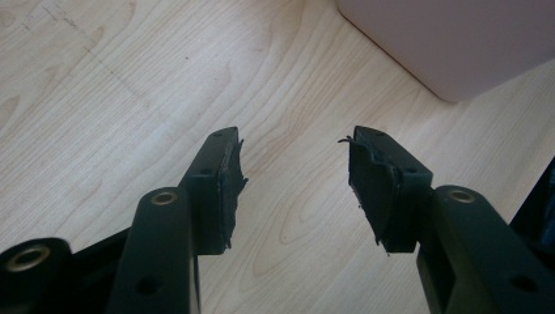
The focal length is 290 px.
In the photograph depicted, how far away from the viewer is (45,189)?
205 mm

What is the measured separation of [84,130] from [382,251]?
24.6cm

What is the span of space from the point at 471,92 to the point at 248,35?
0.603 ft

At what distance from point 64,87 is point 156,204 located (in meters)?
0.211

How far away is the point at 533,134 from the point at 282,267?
24.5 centimetres

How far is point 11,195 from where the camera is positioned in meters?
0.203

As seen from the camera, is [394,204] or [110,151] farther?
[110,151]

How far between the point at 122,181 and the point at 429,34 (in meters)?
0.247

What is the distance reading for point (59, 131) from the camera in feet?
0.701

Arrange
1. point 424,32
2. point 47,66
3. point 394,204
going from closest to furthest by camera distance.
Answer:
point 394,204, point 424,32, point 47,66

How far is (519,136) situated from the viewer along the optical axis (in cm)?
24.4

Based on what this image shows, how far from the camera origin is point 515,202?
233 millimetres

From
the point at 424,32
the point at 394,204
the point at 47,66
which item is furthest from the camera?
the point at 47,66

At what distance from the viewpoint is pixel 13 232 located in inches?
7.82

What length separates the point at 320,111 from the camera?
0.764ft

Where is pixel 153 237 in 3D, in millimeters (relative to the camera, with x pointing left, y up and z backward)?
(27, -18, -62)

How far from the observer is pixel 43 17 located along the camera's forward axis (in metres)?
0.230

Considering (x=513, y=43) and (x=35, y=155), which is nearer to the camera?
(x=513, y=43)

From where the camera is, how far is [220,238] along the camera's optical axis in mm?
84

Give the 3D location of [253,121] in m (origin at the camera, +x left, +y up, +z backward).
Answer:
(0.019, 0.029, -0.227)

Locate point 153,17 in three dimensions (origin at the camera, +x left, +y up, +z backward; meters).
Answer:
(0.104, 0.118, -0.238)

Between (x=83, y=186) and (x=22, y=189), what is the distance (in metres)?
0.041
